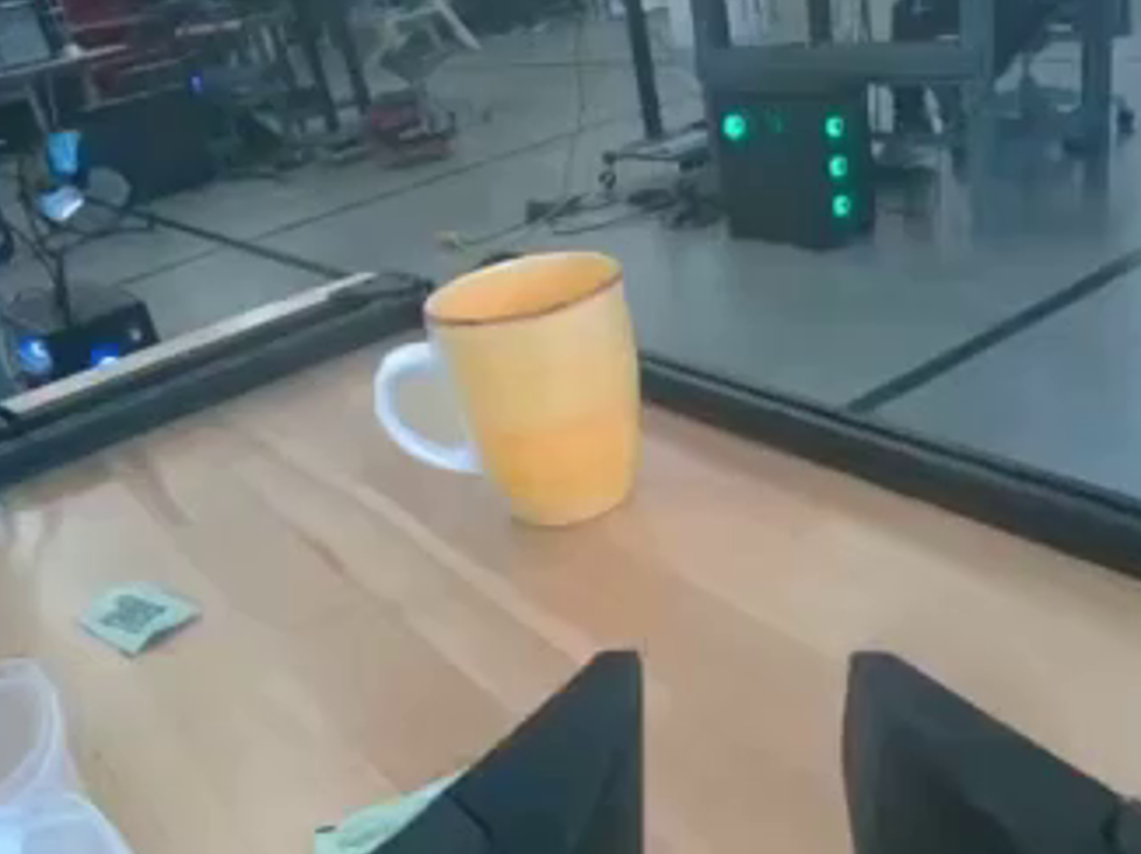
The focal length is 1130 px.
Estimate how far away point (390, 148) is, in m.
4.976
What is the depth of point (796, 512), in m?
0.496
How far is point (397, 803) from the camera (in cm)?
37.4
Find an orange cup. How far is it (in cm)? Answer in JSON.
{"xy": [533, 348], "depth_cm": 46.5}
